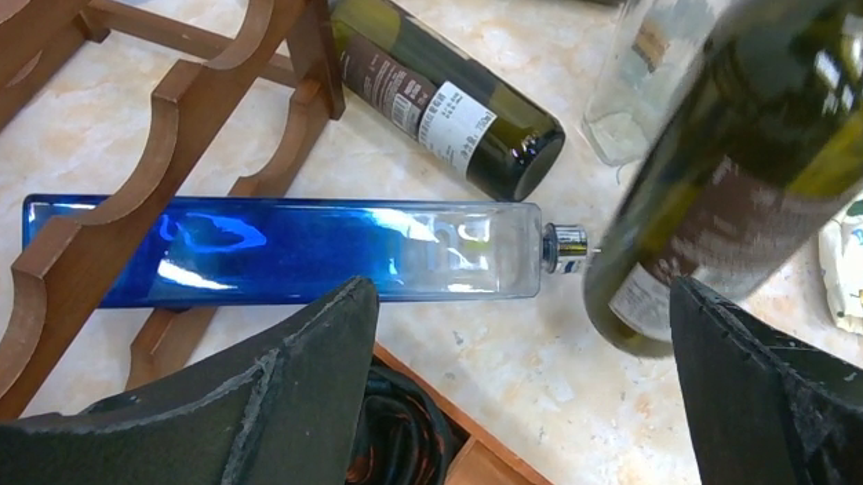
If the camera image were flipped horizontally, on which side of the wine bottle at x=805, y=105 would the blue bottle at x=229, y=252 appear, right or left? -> Right
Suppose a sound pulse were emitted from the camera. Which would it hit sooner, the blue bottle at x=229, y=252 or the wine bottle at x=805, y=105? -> The wine bottle
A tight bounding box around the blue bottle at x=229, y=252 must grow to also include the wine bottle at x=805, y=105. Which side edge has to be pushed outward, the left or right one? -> Right
